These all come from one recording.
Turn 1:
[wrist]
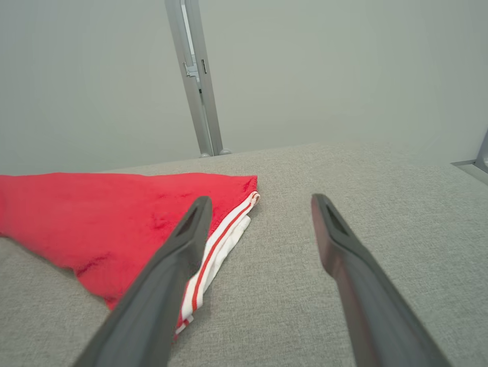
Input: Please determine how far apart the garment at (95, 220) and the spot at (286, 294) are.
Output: They're about 8.9 inches apart.
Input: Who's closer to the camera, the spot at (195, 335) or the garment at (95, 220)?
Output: It looks like the spot at (195, 335) is nearer.
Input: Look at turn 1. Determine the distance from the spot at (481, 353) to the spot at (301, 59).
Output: 27.5 inches or so.
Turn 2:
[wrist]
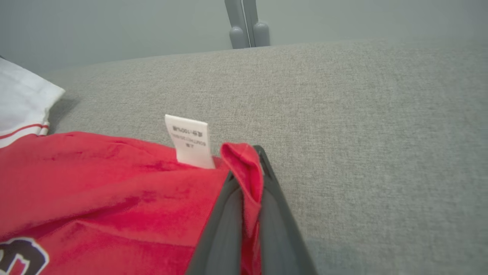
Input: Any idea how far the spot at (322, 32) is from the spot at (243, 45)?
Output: My estimate is 8.3 inches.
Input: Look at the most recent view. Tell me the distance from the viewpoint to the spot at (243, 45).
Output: 21.0 inches, roughly.
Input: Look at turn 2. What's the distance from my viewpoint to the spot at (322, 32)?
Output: About 19.1 inches from the camera.
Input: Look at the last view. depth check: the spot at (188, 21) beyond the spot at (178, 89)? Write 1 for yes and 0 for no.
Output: 1
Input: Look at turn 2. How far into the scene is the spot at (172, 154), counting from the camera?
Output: Roughly 5.0 inches from the viewpoint.
